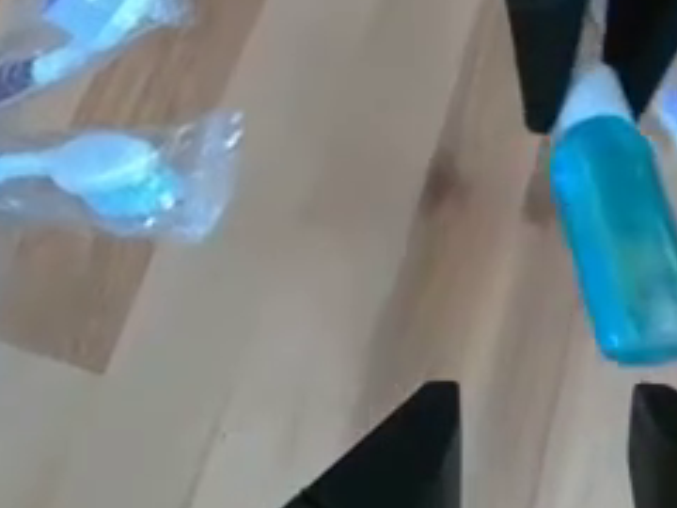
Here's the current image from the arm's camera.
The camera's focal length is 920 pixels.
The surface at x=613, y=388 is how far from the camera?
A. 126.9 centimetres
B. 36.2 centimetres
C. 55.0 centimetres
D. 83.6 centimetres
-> B
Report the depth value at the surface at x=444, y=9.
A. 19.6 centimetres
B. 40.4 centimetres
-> B
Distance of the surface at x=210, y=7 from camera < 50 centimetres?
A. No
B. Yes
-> B
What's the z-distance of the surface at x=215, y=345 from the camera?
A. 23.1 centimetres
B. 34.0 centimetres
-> B
